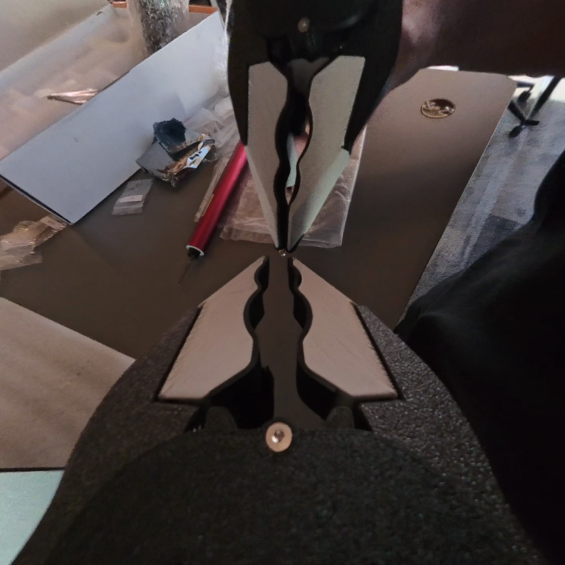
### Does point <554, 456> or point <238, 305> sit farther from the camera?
Point <554, 456>.

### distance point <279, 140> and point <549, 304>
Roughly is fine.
18 centimetres.

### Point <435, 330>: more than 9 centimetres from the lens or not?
Yes.

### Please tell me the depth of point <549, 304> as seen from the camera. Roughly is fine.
13 centimetres.

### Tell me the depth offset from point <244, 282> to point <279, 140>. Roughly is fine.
3 centimetres.

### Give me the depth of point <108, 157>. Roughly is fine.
30 centimetres.

